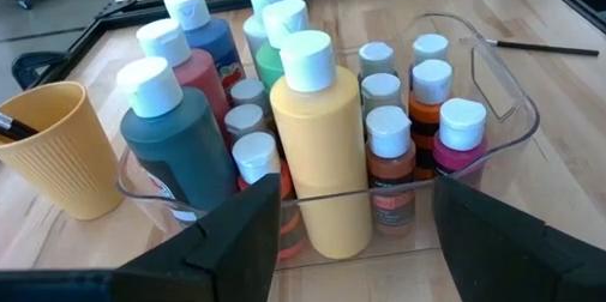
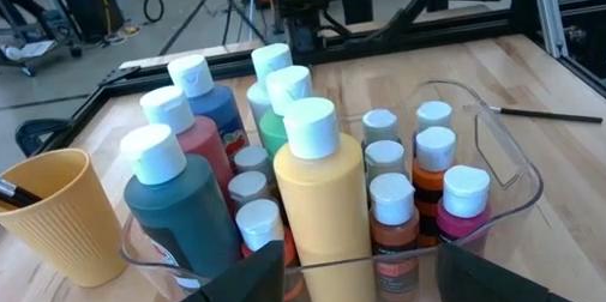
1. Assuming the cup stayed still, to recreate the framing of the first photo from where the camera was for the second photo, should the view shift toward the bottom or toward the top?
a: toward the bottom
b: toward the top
a
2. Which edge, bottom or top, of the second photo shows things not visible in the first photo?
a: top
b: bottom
a
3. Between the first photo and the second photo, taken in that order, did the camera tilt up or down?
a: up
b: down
a
